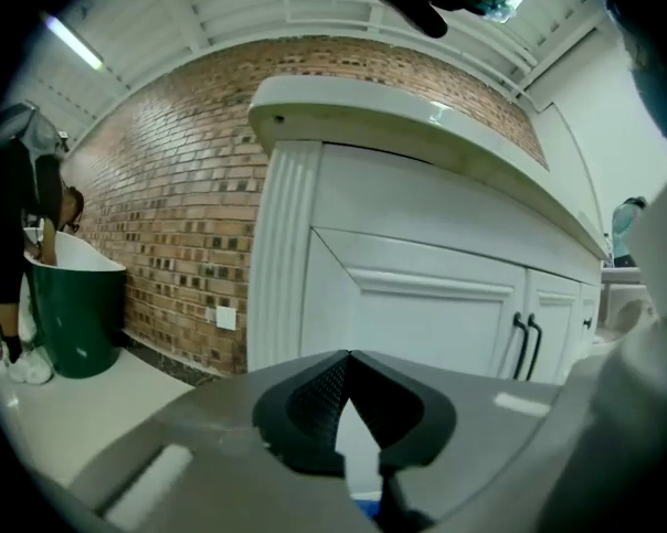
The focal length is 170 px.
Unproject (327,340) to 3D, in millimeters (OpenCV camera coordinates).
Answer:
(-6, 66, 142)

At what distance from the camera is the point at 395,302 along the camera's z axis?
0.148 meters

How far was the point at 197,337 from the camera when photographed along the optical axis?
0.604 m

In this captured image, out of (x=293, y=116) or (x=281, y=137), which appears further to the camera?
(x=281, y=137)

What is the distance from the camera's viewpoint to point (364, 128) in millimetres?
123

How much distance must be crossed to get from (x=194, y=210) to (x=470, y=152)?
0.926 meters

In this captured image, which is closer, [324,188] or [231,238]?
[324,188]

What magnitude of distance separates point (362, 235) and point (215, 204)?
2.474 ft

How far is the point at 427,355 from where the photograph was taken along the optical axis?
0.483 feet

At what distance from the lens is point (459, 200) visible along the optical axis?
147mm

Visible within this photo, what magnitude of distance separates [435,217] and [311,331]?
161mm

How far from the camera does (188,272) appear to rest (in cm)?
61.4

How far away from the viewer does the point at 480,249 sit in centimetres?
14.6

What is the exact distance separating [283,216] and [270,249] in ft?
0.105

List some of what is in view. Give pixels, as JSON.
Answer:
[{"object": "black handles", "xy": [525, 345]}, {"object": "brick wall", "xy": [172, 189]}, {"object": "green bin", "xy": [77, 310]}]

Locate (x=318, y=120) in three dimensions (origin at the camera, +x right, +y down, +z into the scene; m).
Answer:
(-0.015, -0.129, 0.120)

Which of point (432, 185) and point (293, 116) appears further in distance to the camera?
point (432, 185)

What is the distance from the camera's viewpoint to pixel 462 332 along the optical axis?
148 millimetres
